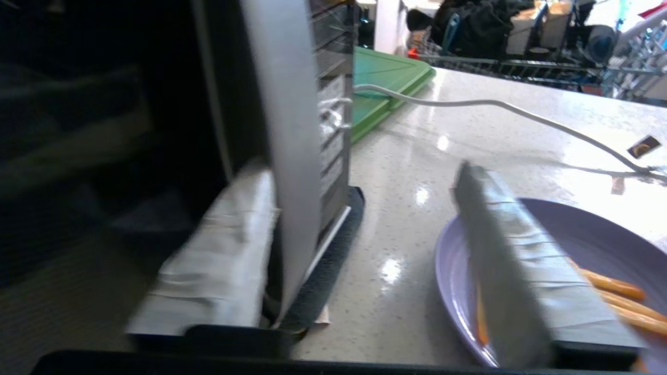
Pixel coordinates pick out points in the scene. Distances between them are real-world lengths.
Query: The spot at (440, 309) from the spot at (225, 49), distance?
Result: 0.251 m
Query: Give the pixel coordinates of a green board.
Result: (390, 83)
